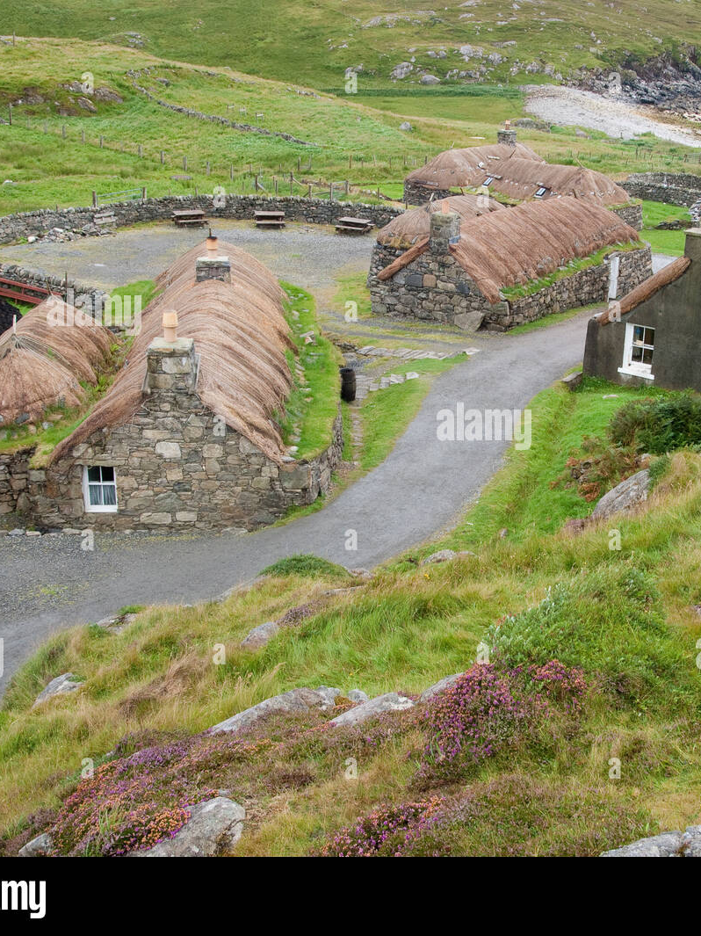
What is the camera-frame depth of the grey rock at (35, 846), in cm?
851.6
